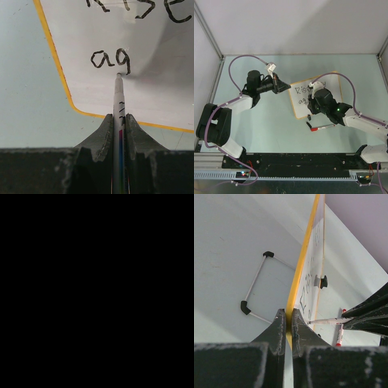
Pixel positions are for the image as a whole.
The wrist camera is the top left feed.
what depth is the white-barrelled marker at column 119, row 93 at Around 15.8 centimetres.
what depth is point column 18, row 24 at Around 30.9 centimetres.
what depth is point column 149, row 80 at Around 17.0 centimetres.
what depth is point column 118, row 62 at Around 16.7 centimetres.
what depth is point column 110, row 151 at Around 9.2 centimetres.
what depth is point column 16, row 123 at Around 30.4 centimetres.
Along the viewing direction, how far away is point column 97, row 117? Around 26.5 centimetres.
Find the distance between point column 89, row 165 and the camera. Around 4.3 centimetres.
